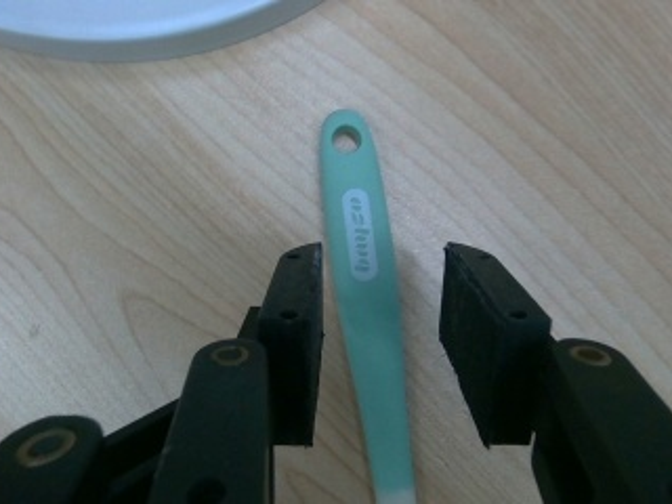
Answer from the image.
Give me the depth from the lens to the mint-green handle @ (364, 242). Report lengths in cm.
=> Close to 12.3 centimeters.
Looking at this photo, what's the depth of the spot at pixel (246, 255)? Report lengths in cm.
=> 12.9 centimeters or so.
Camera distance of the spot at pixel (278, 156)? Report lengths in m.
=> About 0.129 meters.
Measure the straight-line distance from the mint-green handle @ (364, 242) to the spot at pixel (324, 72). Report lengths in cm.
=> Looks like 5.0 centimeters.
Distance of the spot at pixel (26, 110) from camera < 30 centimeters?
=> Yes.
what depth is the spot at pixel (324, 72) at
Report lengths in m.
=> 0.130 meters from the camera.
